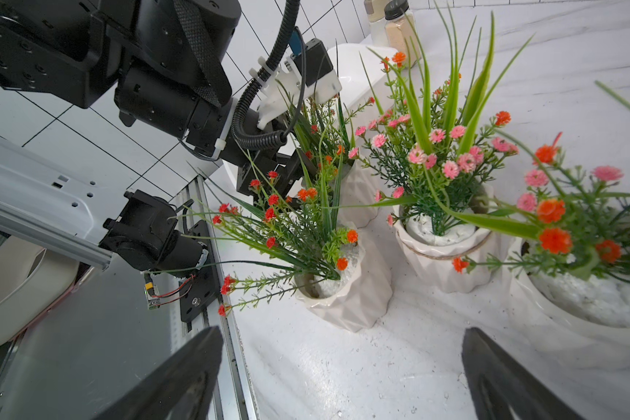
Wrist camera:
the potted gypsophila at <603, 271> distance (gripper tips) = 13 centimeters.
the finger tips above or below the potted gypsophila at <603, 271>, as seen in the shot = Below.
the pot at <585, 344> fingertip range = 15 centimeters.
